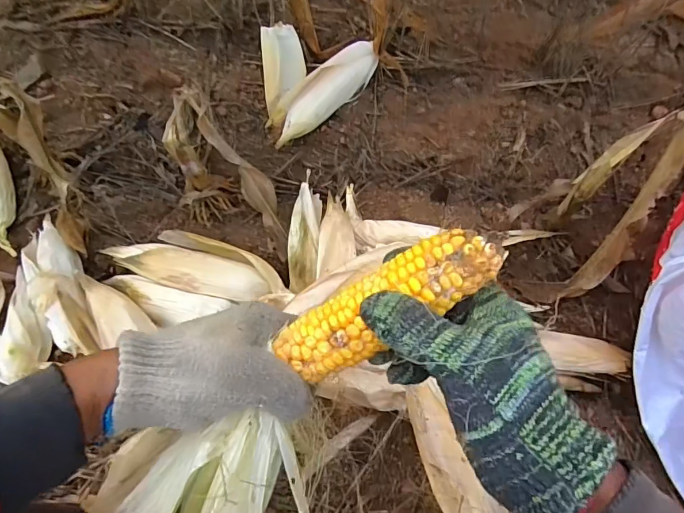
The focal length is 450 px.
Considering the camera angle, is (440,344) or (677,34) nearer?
(440,344)

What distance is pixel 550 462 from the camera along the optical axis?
7.94 inches

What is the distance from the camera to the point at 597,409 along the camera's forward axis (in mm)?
707

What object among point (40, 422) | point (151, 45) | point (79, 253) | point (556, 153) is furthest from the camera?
point (151, 45)

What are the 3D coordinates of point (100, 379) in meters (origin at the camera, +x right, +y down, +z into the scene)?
(-0.125, 0.064, 0.232)

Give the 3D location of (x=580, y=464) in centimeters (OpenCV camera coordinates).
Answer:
(10.7, 9.4, 20.0)

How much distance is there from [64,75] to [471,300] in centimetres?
99.7

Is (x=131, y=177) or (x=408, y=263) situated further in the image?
(x=131, y=177)

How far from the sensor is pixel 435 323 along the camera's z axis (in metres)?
0.227

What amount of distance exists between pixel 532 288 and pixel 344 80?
50.6 centimetres

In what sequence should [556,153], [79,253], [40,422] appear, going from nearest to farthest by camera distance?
1. [40,422]
2. [79,253]
3. [556,153]

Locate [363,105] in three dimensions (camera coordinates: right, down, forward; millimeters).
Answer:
(42, -297, 878)

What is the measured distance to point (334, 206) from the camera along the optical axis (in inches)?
29.98

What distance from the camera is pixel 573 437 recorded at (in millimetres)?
207

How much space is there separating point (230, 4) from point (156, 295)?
25.39 inches

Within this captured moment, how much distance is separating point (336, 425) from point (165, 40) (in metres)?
0.832

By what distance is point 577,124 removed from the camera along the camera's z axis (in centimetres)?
84.9

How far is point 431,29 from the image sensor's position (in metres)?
0.954

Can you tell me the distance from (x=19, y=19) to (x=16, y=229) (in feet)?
1.720

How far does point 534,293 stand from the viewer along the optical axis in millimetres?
741

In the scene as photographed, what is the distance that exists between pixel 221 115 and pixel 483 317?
0.776m

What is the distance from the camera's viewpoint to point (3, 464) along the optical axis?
21.1 cm

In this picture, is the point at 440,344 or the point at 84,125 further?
the point at 84,125
